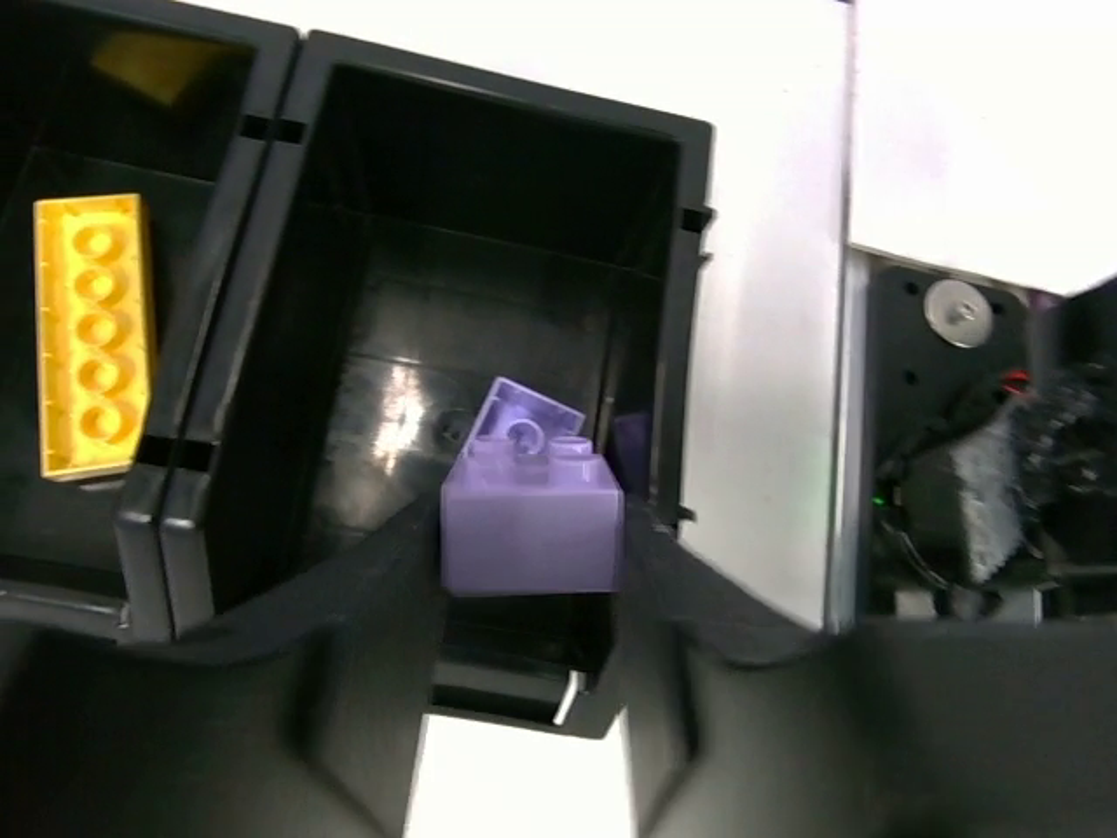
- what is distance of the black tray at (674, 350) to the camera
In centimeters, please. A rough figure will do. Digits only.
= 18
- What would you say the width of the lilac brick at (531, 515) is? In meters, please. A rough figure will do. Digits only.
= 0.03
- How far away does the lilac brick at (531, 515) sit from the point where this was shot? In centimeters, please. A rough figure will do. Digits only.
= 13
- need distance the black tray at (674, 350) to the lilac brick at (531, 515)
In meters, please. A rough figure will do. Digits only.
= 0.07
